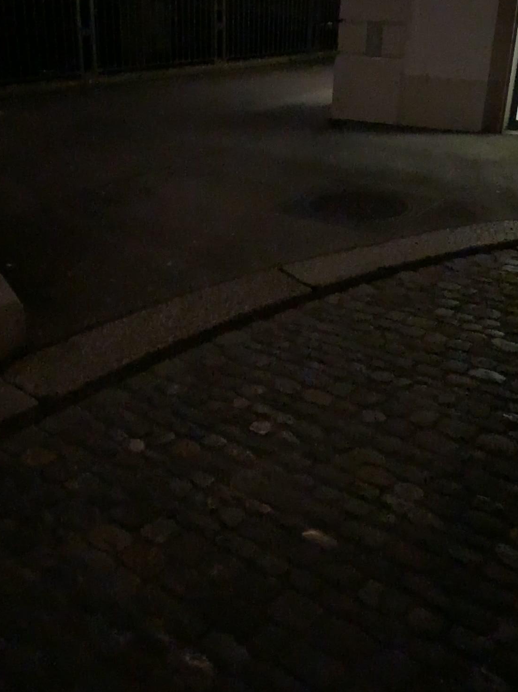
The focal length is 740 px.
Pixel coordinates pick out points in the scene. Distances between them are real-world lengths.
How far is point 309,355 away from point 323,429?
20.9 inches

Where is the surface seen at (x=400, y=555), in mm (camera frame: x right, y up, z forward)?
(359, -528, 1896)

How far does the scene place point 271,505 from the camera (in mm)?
2103

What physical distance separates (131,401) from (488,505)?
1.26 meters

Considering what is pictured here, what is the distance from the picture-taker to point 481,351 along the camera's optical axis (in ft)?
9.51

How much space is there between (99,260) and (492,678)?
2678 millimetres

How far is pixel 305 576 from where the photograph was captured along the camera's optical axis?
1.84 meters

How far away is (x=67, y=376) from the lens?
107 inches

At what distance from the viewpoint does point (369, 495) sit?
6.96ft

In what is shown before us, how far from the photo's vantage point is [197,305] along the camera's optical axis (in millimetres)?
3290

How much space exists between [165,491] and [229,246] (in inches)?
77.6

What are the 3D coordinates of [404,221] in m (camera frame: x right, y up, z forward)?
(0.85, 0.73, 4.32)

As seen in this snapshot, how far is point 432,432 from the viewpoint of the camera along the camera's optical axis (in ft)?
7.86

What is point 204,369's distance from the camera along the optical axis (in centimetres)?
285

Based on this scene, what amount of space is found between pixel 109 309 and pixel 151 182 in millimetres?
1828

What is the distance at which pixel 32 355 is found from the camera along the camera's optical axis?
2841mm

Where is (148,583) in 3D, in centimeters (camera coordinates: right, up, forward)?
(-27, -57, 183)
